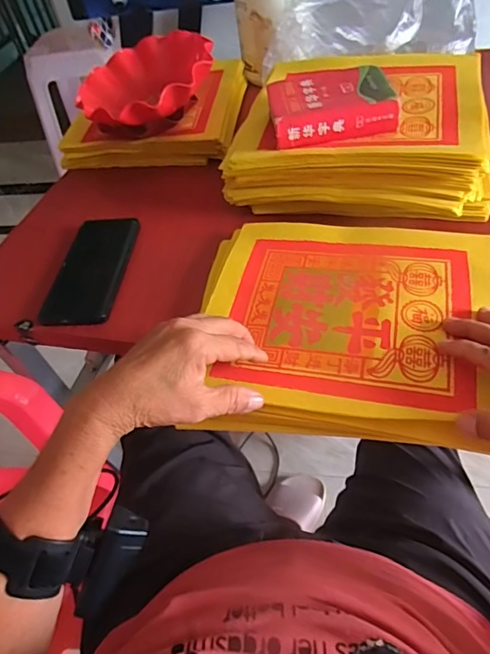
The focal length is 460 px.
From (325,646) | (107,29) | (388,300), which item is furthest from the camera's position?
(107,29)

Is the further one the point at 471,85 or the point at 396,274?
the point at 471,85

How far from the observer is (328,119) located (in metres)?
0.491

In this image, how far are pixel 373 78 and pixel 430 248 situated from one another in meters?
0.217

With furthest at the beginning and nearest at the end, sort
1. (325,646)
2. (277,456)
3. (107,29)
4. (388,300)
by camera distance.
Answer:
(107,29)
(277,456)
(388,300)
(325,646)

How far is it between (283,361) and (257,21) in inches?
24.43

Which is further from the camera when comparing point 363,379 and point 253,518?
point 253,518

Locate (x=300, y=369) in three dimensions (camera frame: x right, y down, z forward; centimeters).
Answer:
(4.7, 3.6, 38.5)

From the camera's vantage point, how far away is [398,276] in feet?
1.415

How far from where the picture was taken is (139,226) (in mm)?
569

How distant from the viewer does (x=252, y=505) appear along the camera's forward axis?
19.51 inches

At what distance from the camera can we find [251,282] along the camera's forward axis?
0.457 meters

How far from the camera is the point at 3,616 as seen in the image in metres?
0.275

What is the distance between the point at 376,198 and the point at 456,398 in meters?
0.248

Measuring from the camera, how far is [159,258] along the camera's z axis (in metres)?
0.535

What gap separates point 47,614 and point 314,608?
17.4 cm

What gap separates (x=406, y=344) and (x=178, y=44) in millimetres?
558

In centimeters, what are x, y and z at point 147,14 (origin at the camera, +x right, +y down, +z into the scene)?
(-23.0, -73.7, 108.8)

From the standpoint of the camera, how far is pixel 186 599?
32.8cm

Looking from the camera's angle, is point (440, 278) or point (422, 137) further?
point (422, 137)

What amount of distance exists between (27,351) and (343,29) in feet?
2.280

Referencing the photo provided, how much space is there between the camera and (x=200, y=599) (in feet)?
1.059

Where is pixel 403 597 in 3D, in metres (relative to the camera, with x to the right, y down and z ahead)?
(0.110, 0.188, 0.320)
